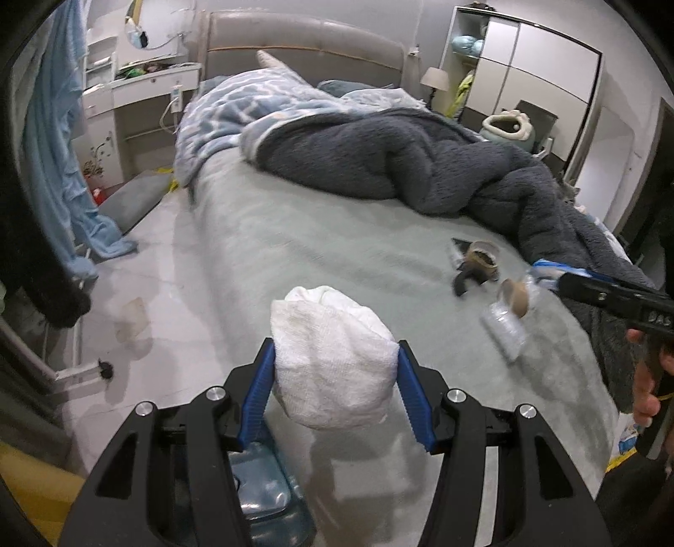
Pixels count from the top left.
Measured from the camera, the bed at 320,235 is 31.0 centimetres away.
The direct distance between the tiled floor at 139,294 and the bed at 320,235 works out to 75.0 centimetres.
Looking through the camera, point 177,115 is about 97.2 centimetres away.
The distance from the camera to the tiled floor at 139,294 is 68.8 centimetres.
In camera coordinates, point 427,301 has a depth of 25.8 centimetres.
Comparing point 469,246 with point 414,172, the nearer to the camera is point 469,246.
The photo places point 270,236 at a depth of 30.6 centimetres.
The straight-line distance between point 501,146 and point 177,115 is 142.7 centimetres.
